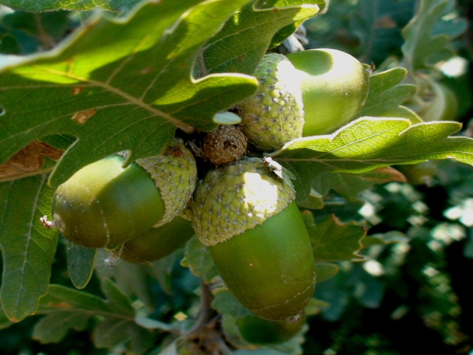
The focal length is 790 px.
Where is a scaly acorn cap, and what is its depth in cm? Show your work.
Location: (237, 199)
Opposite edges: (192, 223), (289, 179)
Apparent span = sqrt((289 - 192)^2 + (223 - 179)^2) = 107 px
Real span: about 1.9 cm
Distance from the camera = focal length * real span / apparent span = 790 * 1.9 / 107 = 14.0 cm
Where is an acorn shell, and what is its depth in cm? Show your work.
Location: (107, 203)
Opposite edges: (53, 216), (158, 191)
Apparent span = sqrt((158 - 53)^2 + (216 - 191)^2) = 108 px
Real span: about 1.8 cm
Distance from the camera = focal length * real span / apparent span = 790 * 1.8 / 108 = 13.2 cm
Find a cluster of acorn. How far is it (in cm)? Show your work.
Location: (226, 190)
Opposite edges: (115, 254), (367, 94)
Apparent span = sqrt((367 - 115)^2 + (254 - 94)^2) = 299 px
Real span: about 5.4 cm
Distance from the camera = focal length * real span / apparent span = 790 * 5.4 / 299 = 14.3 cm
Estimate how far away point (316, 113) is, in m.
0.146
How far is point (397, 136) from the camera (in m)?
0.140
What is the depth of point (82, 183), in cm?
13.3
